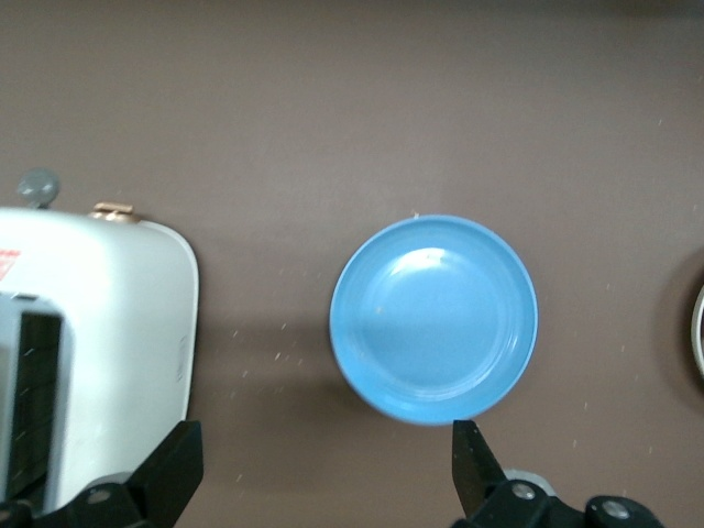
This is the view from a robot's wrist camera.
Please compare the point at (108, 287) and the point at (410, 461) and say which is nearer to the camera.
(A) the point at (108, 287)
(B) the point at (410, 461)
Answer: A
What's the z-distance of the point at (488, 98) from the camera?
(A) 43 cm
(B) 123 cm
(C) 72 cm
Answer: A
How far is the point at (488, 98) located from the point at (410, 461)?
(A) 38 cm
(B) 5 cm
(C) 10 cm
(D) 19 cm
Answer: A
